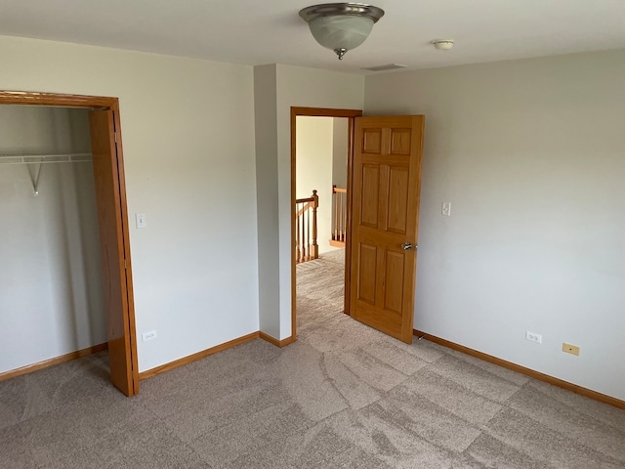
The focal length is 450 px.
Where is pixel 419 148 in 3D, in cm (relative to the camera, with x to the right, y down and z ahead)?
(87, -71, 370)

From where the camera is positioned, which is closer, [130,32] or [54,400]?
[130,32]

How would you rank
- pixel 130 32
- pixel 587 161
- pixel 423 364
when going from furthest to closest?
pixel 423 364, pixel 587 161, pixel 130 32

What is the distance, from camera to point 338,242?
7.55 m

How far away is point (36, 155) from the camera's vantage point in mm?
3373

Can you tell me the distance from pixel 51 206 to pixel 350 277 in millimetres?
2733

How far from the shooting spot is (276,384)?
3393 millimetres

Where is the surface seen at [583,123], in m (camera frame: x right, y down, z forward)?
(1.81, -0.74, 3.02)

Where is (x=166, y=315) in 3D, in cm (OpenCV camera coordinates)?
(-114, 63, 355)

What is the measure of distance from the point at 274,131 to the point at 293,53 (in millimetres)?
735

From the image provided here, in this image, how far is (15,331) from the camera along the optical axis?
3.48 m

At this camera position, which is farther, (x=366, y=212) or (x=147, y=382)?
(x=366, y=212)

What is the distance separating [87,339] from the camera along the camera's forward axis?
3.87 meters

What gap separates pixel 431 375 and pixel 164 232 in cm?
233

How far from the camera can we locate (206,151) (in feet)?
11.7

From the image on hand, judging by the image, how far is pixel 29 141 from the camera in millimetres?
3379

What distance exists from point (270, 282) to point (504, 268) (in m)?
1.94

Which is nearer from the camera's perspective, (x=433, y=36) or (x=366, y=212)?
(x=433, y=36)

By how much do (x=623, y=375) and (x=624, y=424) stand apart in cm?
33

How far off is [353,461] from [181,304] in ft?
5.95

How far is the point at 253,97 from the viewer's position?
3750 millimetres

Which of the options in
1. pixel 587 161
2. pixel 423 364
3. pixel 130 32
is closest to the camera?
pixel 130 32

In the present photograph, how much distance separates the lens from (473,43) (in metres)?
2.68
